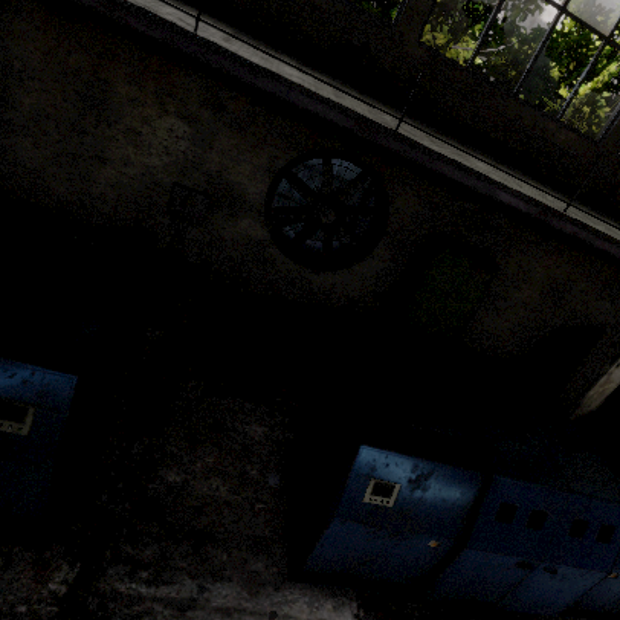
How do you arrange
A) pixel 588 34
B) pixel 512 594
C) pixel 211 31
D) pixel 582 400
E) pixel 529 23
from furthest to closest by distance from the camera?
pixel 529 23
pixel 588 34
pixel 582 400
pixel 211 31
pixel 512 594

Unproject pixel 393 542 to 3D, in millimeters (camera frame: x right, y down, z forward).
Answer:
(891, 2475, 4885)

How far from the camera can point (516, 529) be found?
4919 millimetres

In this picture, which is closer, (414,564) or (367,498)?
(367,498)

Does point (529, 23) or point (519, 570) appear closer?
point (519, 570)

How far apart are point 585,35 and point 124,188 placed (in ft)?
48.9

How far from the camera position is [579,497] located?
197 inches

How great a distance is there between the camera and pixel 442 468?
4.75m

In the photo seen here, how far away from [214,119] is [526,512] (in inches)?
282

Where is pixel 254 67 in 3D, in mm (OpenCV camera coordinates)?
(-541, -2513, 5522)

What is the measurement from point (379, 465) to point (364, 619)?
1.80 metres

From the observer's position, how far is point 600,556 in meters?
5.18

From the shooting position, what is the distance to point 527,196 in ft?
20.4

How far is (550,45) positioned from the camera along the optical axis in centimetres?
1585

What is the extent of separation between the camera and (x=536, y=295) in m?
9.85

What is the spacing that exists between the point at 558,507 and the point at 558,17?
7148 mm

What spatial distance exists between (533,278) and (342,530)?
7.11m

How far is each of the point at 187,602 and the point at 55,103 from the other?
285 inches

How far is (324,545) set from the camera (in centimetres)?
486

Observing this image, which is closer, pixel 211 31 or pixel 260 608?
pixel 260 608

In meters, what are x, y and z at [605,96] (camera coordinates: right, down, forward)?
(11.36, -8.06, 18.33)

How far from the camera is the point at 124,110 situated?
811 centimetres

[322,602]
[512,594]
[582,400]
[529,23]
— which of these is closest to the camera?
[322,602]
